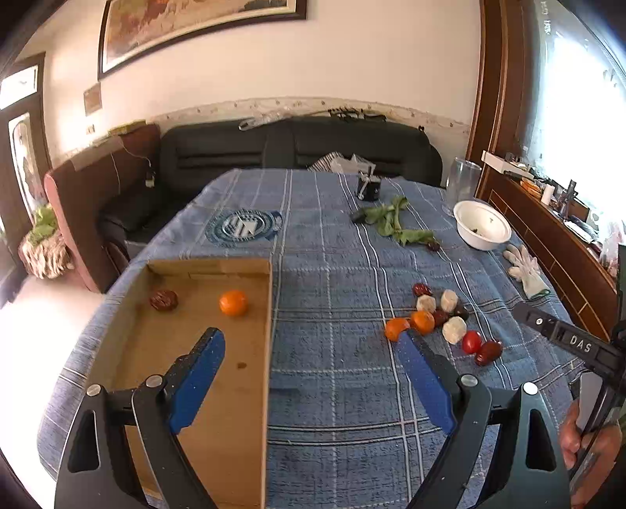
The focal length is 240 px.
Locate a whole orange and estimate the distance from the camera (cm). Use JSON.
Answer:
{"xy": [423, 322], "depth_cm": 27.4}

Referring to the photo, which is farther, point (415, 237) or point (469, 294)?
point (415, 237)

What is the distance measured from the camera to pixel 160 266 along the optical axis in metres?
0.32

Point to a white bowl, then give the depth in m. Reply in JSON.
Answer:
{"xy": [482, 225], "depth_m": 0.468}

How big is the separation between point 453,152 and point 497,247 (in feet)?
4.18

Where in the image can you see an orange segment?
(396, 328)

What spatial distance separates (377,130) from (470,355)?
131.3 centimetres

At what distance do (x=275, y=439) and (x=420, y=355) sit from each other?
180mm

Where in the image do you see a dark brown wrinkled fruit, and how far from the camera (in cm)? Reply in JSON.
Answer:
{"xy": [163, 300], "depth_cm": 27.7}

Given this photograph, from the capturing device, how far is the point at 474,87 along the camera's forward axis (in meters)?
1.02

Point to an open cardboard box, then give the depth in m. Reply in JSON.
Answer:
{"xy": [156, 346], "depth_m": 0.240}

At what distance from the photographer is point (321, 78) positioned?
1.19 meters

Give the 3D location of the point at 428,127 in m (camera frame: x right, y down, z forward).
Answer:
(0.775, -0.906, 1.280)

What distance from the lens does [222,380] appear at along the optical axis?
0.727 ft

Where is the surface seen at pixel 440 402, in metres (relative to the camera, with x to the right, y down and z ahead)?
(0.043, 0.047, 0.063)

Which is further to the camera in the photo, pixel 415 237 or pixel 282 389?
pixel 415 237

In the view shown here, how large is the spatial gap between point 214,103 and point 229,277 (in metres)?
1.59

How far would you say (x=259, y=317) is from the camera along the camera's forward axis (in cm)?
29.2

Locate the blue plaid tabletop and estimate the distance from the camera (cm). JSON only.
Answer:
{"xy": [333, 274], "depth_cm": 34.9}

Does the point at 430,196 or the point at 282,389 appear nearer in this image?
the point at 282,389

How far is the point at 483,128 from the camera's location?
95.2cm

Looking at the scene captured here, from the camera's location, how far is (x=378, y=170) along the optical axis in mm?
1265

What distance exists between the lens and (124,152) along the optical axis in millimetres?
1082
